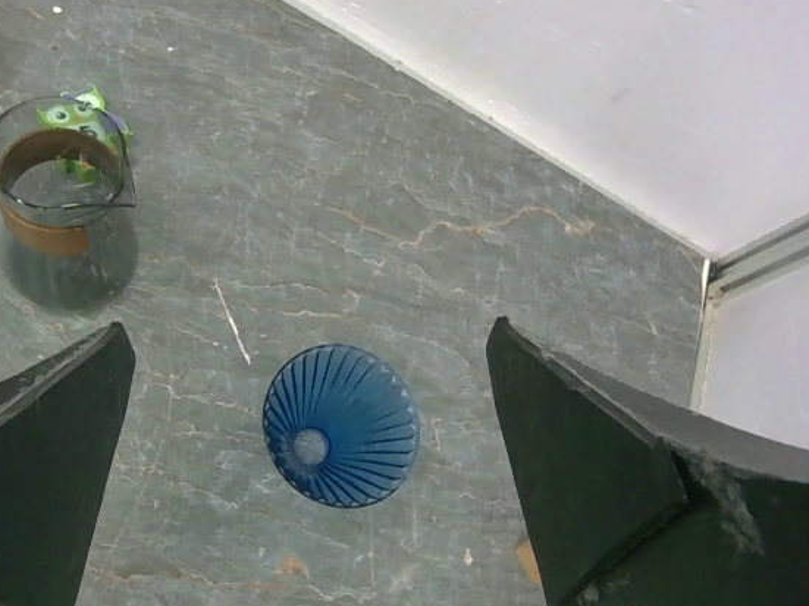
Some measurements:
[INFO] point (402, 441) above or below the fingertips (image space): Below
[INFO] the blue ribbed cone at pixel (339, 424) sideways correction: Right by 0.018 m
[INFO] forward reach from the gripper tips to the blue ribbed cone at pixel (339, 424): 0.103 m
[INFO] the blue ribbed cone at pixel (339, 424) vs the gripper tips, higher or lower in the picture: Lower
